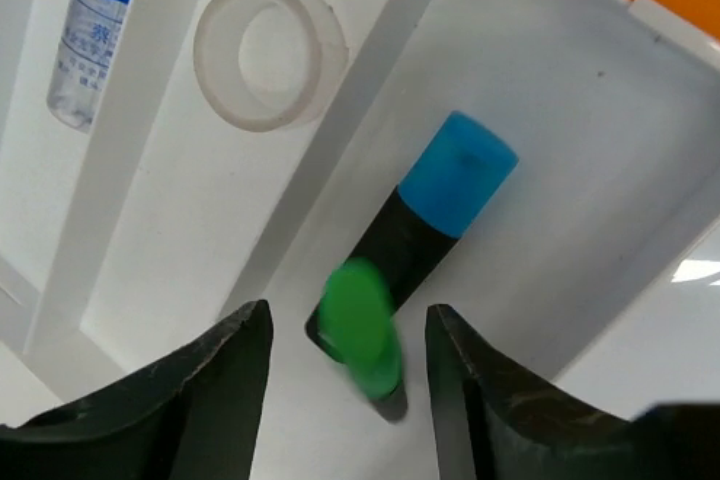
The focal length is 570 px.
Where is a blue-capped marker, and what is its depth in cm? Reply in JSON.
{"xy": [444, 188], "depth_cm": 18.0}
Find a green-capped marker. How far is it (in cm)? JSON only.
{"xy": [365, 326], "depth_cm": 20.0}
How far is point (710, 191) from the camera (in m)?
0.155
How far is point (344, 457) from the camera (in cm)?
25.4
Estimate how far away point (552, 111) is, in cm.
17.4
